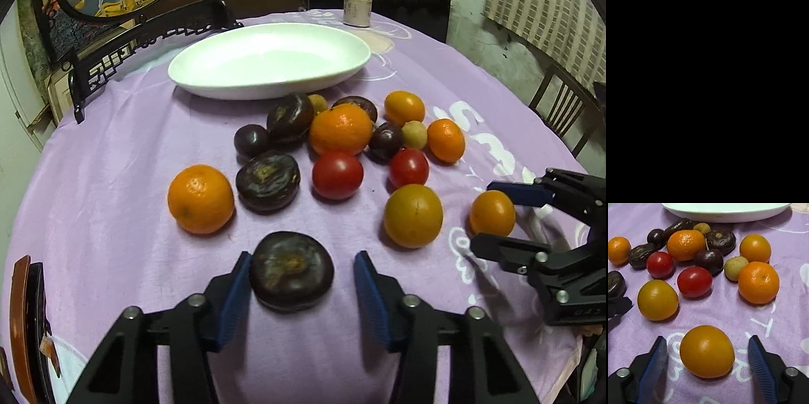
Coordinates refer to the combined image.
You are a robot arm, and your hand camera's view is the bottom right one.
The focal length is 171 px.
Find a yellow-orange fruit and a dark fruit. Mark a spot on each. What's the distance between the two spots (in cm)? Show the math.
Yellow-orange fruit: at (707, 351), depth ≈ 10.0 cm
Dark fruit: at (610, 284), depth ≈ 16.8 cm
Difference in the image plane ≈ 11.8 cm
Depth difference = 16.8 − 10.0 = 6.8 cm
Distance = √(difference in the image plane² + depth difference²) = √(11.8² + 6.8²) = 13.6 cm
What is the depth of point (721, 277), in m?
0.177
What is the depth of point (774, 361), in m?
0.086
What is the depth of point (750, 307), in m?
0.151
